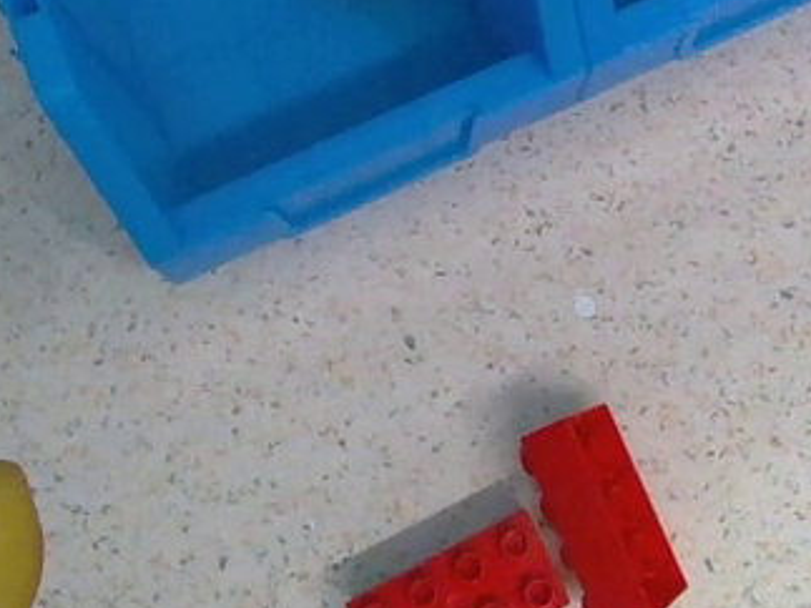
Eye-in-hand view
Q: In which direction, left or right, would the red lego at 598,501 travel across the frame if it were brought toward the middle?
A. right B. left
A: B
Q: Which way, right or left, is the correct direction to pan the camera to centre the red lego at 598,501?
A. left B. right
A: B
